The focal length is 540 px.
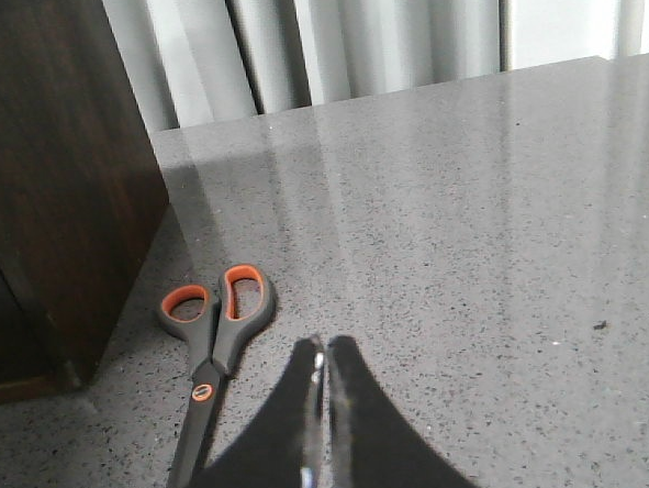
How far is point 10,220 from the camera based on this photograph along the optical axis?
26.2 centimetres

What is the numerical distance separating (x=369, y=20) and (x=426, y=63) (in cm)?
9.5

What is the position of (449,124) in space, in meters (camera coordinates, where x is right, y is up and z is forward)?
(0.136, 0.129, 0.581)

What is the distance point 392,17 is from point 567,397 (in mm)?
543

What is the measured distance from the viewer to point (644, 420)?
0.779ft

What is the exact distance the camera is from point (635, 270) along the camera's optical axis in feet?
1.06

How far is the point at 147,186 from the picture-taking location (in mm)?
461

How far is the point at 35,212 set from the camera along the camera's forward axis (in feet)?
0.93

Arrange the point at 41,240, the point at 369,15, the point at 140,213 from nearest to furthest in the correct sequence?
the point at 41,240 < the point at 140,213 < the point at 369,15

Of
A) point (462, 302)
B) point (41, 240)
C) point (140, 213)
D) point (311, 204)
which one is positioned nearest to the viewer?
point (41, 240)

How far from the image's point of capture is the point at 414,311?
32.6 cm

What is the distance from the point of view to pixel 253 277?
0.38 meters

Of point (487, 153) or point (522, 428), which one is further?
point (487, 153)

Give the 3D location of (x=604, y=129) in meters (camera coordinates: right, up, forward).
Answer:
(0.261, 0.107, 0.502)

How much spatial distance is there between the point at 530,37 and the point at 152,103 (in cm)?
50.8

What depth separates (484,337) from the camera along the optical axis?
0.972 feet

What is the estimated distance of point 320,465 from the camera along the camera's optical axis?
3.73 inches

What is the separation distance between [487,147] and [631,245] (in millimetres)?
196

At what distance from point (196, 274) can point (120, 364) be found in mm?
94

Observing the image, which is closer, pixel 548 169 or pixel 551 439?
pixel 551 439

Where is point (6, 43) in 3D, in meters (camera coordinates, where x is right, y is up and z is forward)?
(-0.163, 0.103, 0.276)

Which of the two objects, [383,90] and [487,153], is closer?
[487,153]

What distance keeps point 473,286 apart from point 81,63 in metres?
0.30
